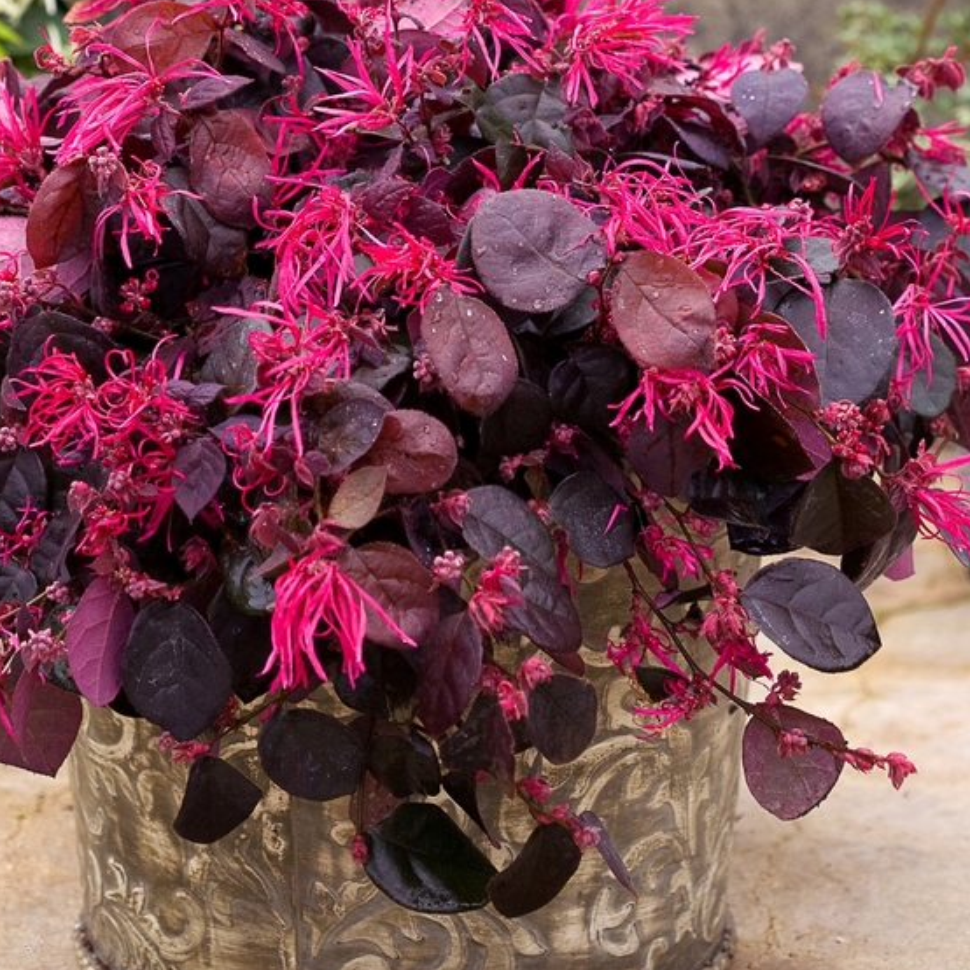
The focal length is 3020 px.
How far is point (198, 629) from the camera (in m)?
1.16
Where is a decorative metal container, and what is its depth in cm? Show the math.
Pixel: (379, 953)
Opposite edges: (79, 927), (725, 890)
Apparent size = √((725 − 79)² + (927 − 890)²) = 647 px
Actual size ≈ 27.5 cm
Distance = focal length × actual size ÷ apparent size = 3020 × 27.5 ÷ 647 = 128.4 cm
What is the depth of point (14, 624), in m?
1.19
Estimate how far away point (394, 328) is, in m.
1.18
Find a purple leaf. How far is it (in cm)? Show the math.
Pixel: (175, 669)
Opposite edges: (156, 603), (195, 736)
Apparent size = √((195 − 156)² + (736 − 603)²) = 139 px
Actual size ≈ 5.3 cm
Distance = focal length × actual size ÷ apparent size = 3020 × 5.3 ÷ 139 = 115.2 cm
